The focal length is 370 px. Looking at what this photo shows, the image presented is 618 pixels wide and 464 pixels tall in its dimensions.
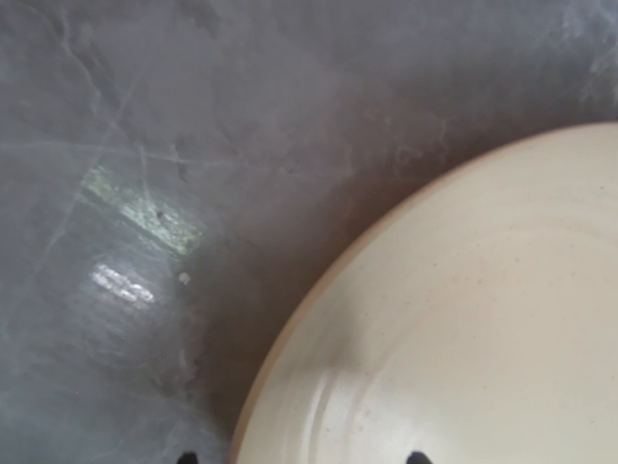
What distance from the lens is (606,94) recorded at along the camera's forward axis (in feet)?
0.387

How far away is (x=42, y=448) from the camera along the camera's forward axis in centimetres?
10.5

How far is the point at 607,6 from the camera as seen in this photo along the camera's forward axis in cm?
11.3

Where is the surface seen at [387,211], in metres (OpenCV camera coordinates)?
(0.023, -0.005, 0.112)

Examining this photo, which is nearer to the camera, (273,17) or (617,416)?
(273,17)

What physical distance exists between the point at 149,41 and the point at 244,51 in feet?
0.075

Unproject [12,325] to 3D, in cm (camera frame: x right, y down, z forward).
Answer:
(-8.1, 2.4, 9.9)

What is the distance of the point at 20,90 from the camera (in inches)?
3.61

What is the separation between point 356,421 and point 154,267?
75 millimetres

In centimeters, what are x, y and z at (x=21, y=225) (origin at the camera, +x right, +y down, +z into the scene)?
(-7.5, -0.1, 9.6)

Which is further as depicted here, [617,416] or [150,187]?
[617,416]

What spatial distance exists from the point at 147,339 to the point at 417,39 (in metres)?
0.109

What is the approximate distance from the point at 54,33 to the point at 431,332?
0.125 m

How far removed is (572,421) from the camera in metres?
0.130

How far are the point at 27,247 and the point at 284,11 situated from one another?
0.289ft

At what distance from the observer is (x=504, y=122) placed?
11.4 cm

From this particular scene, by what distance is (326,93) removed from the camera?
0.104m

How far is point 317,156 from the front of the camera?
0.347 ft

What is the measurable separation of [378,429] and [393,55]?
0.105 meters

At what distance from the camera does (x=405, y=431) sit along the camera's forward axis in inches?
4.67
